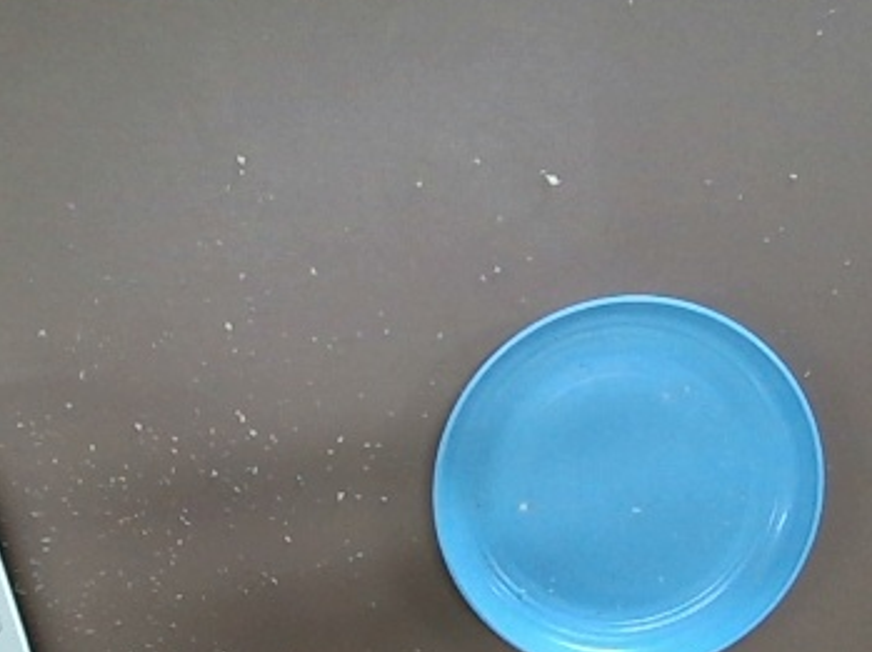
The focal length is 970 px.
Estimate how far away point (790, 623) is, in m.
0.530
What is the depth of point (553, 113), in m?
0.479
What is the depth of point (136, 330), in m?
0.494
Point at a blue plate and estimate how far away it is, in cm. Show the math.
Location: (628, 493)
Opposite edges: (490, 625), (767, 347)
Size in the image = √((767 - 490)² + (625 - 347)²) = 392 px
Actual size ≈ 19.8 cm
Distance = focal length × actual size / size in the image = 970 × 19.8 / 392 = 49.0 cm
